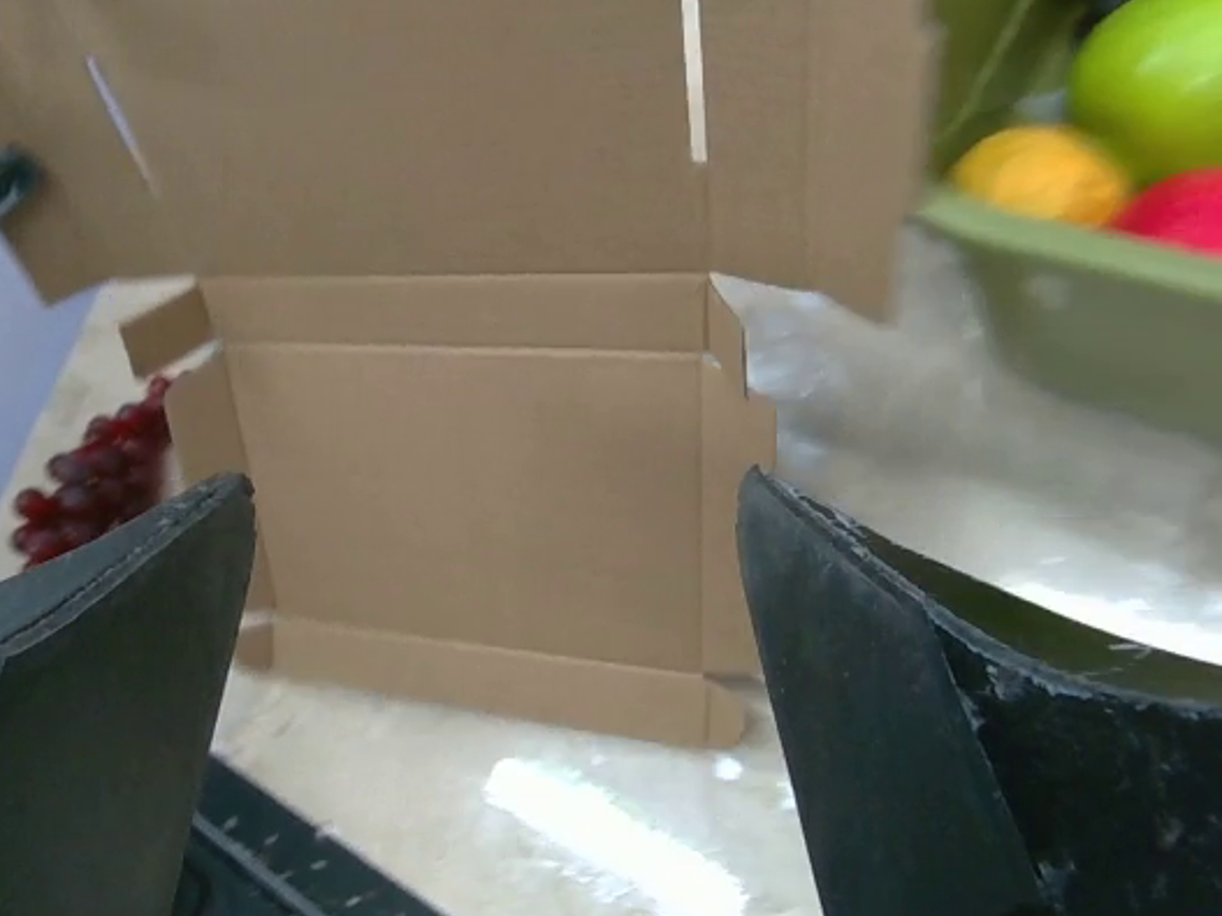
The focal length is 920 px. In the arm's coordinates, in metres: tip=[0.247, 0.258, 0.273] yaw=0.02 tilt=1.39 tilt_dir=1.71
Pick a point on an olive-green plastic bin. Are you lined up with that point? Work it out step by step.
Olive-green plastic bin: at (1100, 316)
Going straight down, the gripper lands at: (857, 699)
Error right in the picture ≈ 0.102 m
Error up in the picture ≈ 0.071 m
Picture right, in the arm's axes = (cos(yaw), sin(yaw)) = (cos(0.02), sin(0.02)) = (1.000, 0.020)
Picture up, in the arm's axes = (-sin(yaw), cos(yaw)) = (-0.020, 1.000)
Move = error right × picture right + error up × picture up = 0.102 × (1.000, 0.020) + 0.071 × (-0.020, 1.000) = (0.101, 0.073) m
Goal = tip + move = (0.247, 0.258) + (0.101, 0.073) = (0.348, 0.331) m
Length of the move = √(0.101² + 0.073²) = 0.125 m
Lined up (within 0.02 m)? 0.125 ≥ 0.02, so no
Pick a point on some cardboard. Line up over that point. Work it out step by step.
Cardboard: at (348, 68)
Going straight down, the gripper lands at: (857, 699)
Error right in the picture ≈ -0.070 m
Error up in the picture ≈ 0.158 m
Picture right, in the arm's axes = (cos(yaw), sin(yaw)) = (cos(0.02), sin(0.02)) = (1.000, 0.020)
Picture up, in the arm's axes = (-sin(yaw), cos(yaw)) = (-0.020, 1.000)
Move = error right × picture right + error up × picture up = -0.070 × (1.000, 0.020) + 0.158 × (-0.020, 1.000) = (-0.073, 0.157) m
Goal = tip + move = (0.247, 0.258) + (-0.073, 0.157) = (0.174, 0.415) m
Length of the move = √((-0.073)² + 0.157²) = 0.173 m
Lined up already (within 0.02 m)? 0.173 ≥ 0.02, so no
